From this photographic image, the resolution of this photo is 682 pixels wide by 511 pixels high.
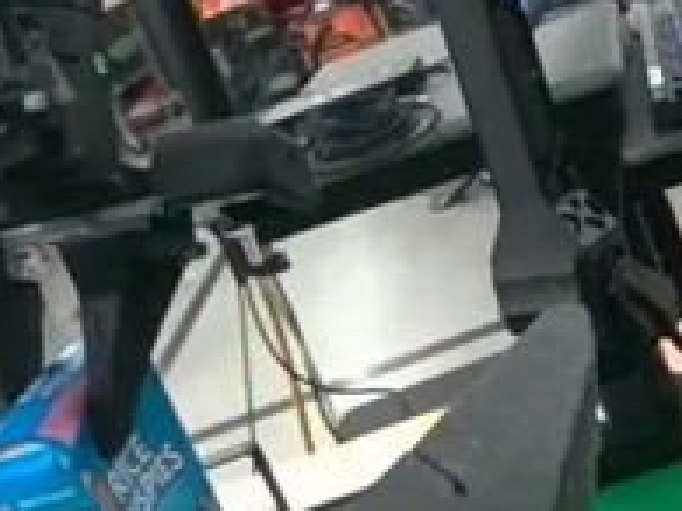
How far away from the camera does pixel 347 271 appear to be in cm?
388.5

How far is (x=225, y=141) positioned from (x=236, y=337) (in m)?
3.324

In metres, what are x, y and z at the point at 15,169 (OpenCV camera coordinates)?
(-0.105, -0.029, 0.396)

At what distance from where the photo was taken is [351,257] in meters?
3.979

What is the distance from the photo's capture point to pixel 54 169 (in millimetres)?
403

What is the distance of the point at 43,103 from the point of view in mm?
394

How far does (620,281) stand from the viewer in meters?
0.653

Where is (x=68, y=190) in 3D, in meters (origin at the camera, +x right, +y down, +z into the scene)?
(-0.090, -0.023, 0.404)

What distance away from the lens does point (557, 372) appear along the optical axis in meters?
0.089

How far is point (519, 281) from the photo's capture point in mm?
657

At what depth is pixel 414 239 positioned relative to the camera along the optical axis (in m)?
3.868

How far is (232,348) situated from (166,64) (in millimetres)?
2544

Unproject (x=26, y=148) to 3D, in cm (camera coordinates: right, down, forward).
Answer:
(-10.1, -3.6, 39.3)

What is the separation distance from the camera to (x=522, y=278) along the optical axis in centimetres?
65.4

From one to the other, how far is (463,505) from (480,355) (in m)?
2.849
